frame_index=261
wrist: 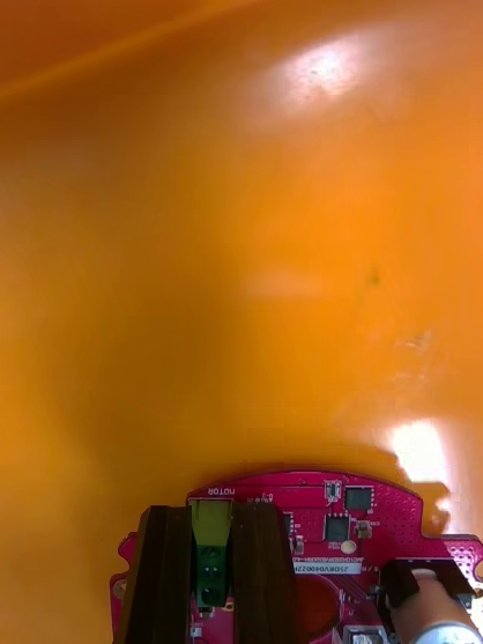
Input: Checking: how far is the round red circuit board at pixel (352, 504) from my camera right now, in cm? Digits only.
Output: 11.1
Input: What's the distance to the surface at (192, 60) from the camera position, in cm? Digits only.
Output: 8.1
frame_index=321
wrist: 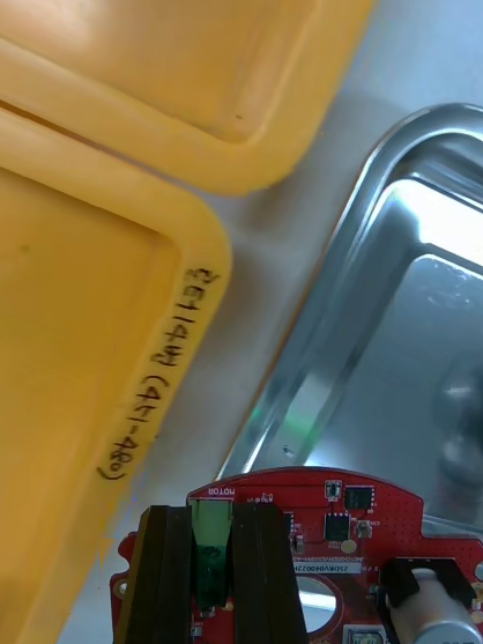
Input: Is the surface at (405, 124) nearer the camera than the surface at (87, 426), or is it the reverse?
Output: surface at (405, 124)
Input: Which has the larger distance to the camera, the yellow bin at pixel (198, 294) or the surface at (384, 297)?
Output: surface at (384, 297)
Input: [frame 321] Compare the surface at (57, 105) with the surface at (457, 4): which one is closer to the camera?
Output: surface at (57, 105)
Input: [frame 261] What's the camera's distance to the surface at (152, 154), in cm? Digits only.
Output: 8.7
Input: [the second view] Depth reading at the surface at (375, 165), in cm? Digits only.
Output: 20.7
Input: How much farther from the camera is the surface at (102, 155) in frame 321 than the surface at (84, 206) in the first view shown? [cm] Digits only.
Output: 3.6
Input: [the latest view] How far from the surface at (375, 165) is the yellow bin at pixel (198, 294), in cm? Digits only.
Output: 11.5
